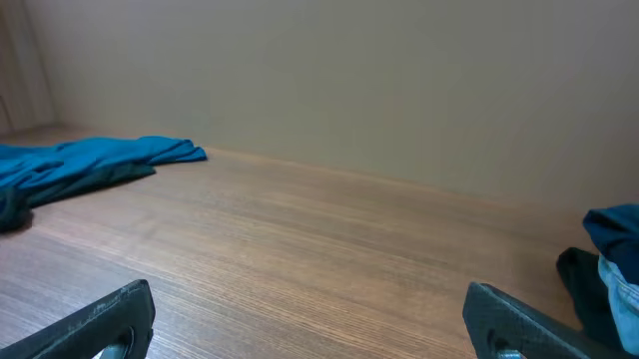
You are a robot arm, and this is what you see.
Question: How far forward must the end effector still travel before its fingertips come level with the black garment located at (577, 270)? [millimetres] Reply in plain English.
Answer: 221 mm ahead.

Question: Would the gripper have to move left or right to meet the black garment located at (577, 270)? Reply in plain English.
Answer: Should be right.

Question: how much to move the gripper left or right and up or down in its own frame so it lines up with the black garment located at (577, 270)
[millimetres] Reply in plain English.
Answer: You'd move 298 mm to the right and 178 mm down.

